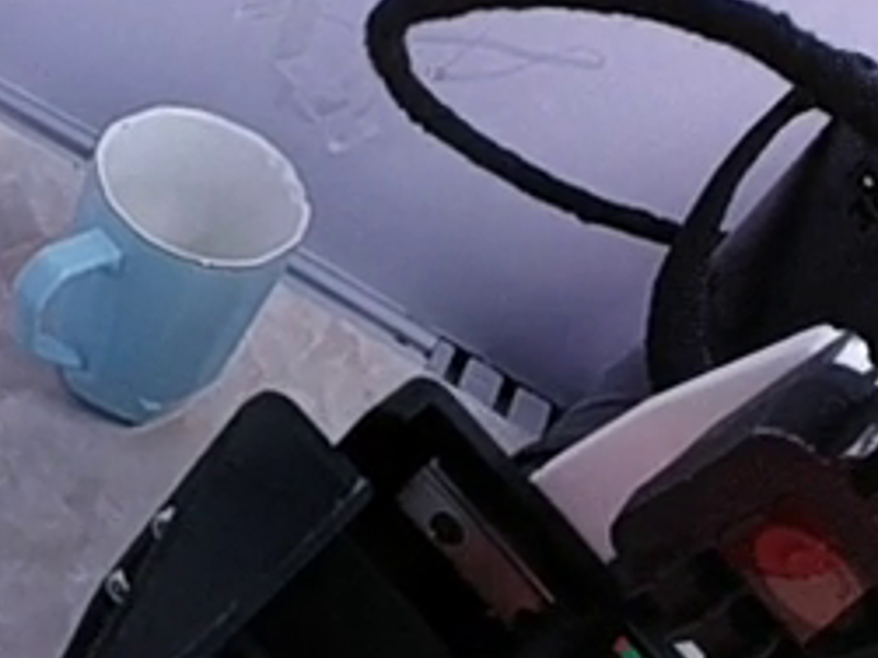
How wide do my fingers need to spread to hold the blue mug in m? -> It's about 0.074 metres across.
How much does the blue mug measure along its longest side in m? -> close to 0.124 metres
How far into the scene is the blue mug, counting from the camera in m? -> 0.437 metres from the camera.
